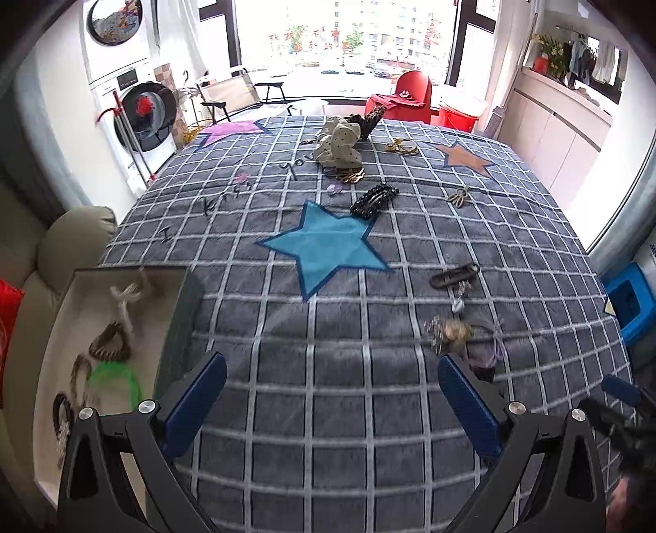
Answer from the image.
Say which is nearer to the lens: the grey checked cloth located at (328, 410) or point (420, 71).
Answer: The grey checked cloth located at (328, 410)
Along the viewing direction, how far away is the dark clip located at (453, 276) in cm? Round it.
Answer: 23 centimeters
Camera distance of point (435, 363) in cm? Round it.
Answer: 18 centimeters
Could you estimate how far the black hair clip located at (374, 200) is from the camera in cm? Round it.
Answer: 28 centimeters
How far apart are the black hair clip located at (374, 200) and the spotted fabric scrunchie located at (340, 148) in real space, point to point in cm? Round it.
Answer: 10 centimeters
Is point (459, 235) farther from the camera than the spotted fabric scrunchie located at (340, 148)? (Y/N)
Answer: N
